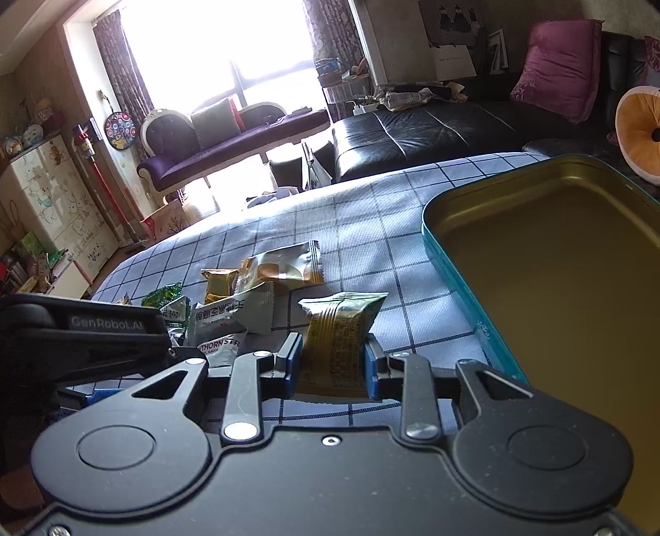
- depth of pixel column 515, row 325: 16.1 centimeters
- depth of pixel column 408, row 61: 158.3 centimeters
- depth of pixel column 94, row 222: 202.5 centimeters
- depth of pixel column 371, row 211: 28.7 centimeters
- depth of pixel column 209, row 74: 219.6 centimeters
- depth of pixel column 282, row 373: 9.7 centimeters
